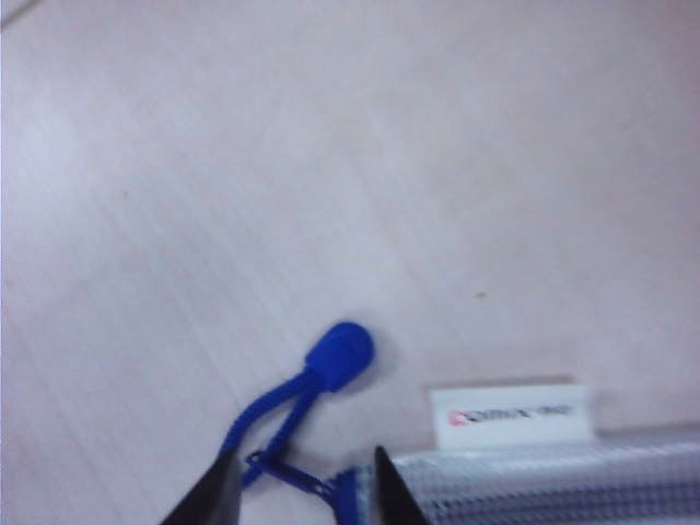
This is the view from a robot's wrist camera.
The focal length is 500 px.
A grasp on the white label requires a jaw opening of about 1.6 centimeters.
Along its longest axis, the white label measures 4.1 centimeters.
